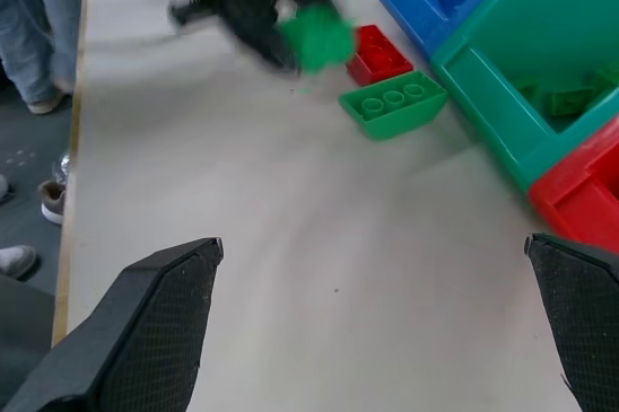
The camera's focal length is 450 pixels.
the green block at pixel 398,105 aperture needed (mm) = 35
